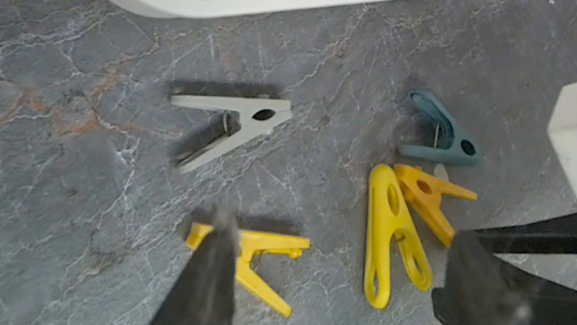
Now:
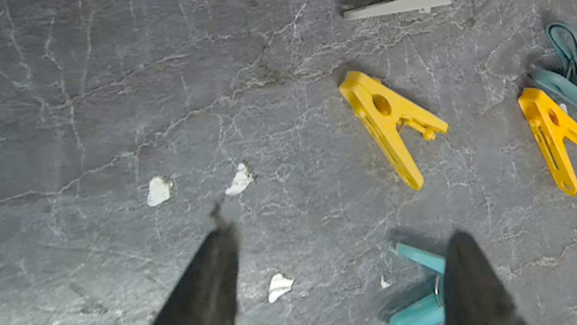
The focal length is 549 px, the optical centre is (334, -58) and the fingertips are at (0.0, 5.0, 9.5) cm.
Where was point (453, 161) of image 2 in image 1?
[328, 266]
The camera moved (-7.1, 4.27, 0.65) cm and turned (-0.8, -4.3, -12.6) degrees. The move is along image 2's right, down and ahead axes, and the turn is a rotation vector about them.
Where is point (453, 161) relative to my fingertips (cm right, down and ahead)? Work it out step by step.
Match in image 1: (328, 266)
Lens distortion: small
Corrected for the turn = (328, 266) rotated by (0.8, 4.3, 12.6) degrees = (300, 250)
Disparity in x = 300 - 453 = -153 px
Pixels from centre = 300 - 334 = -34 px
Depth = (focal length * move right - pixels from centre * move ahead) / disparity = (549 * (-7.1) - (-34) * 0.65) / (-153) = (-3897.9 - (-22.1)) / (-153) = -3875.8 / (-153) = 25.3 cm
Right of the camera: about 5.5 cm
Down from the camera: about 9.5 cm
From the fingertips = (right, down, depth) - fingertips = (5.5, 9.5, 25.3) - (0.0, 5.0, 9.5) = (5.5, 4.5, 15.8) cm
Between the fingers? no
